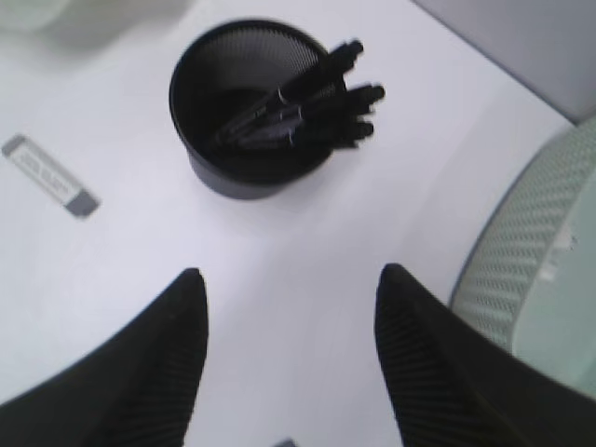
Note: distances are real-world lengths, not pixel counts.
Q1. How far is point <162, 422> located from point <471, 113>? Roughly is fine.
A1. 31 cm

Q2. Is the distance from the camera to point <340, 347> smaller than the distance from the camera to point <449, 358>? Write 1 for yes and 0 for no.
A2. 0

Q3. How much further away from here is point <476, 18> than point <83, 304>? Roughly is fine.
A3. 7 cm

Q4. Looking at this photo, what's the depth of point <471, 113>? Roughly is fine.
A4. 34 cm

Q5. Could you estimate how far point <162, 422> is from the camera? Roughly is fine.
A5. 8 cm

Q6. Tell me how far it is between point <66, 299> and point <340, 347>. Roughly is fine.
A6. 17 cm

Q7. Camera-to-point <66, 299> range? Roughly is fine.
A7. 28 cm

